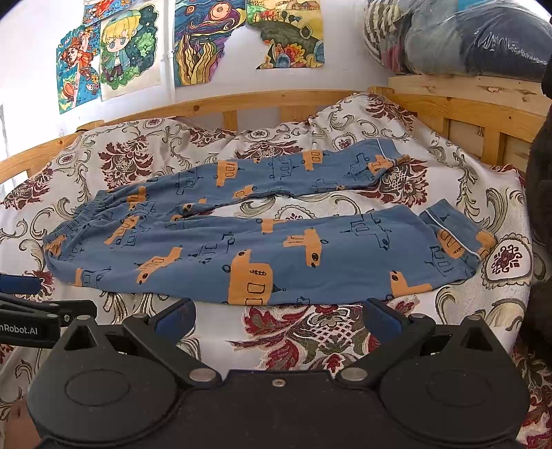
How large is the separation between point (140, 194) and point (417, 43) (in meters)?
0.733

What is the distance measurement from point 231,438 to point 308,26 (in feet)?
3.264

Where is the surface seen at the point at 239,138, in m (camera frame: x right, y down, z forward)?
(-0.109, -0.267, 0.664)

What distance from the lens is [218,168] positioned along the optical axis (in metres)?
0.535

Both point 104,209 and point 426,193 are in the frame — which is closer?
point 426,193

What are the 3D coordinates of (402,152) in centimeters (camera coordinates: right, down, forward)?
(24.8, -17.0, 45.7)

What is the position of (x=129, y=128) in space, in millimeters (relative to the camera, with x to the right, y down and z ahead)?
(-438, -316, 615)

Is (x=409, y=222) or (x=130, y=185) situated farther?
(x=130, y=185)

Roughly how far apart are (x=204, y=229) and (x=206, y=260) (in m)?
0.085

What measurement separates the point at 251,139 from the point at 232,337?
0.603 m

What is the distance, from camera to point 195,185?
506 mm

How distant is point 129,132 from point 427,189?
736mm

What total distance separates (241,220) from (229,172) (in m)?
0.205

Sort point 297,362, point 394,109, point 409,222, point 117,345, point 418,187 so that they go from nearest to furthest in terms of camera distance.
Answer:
point 117,345, point 297,362, point 409,222, point 418,187, point 394,109

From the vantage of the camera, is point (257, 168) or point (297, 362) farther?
point (257, 168)

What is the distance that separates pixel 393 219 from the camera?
1.035ft

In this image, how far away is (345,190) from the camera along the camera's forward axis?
42.8 centimetres

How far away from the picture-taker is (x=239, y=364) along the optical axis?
177mm

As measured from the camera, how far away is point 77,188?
423mm

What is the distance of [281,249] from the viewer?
278 millimetres

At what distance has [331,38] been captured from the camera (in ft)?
2.261

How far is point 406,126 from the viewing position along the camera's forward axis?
21.45 inches

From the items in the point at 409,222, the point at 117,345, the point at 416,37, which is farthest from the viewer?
the point at 416,37
